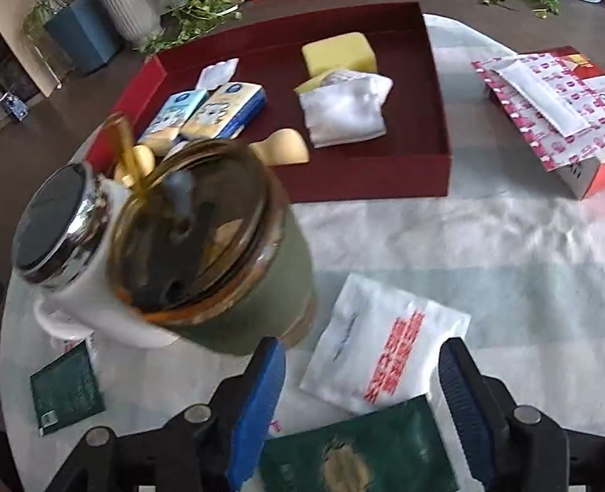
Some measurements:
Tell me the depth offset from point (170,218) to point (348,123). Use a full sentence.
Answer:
Relative to point (170,218), point (348,123) is further back by 11 centimetres.
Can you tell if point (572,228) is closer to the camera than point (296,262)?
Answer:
no
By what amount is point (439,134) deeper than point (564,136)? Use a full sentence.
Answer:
In this image, point (439,134) is behind point (564,136) by roughly 8 centimetres.
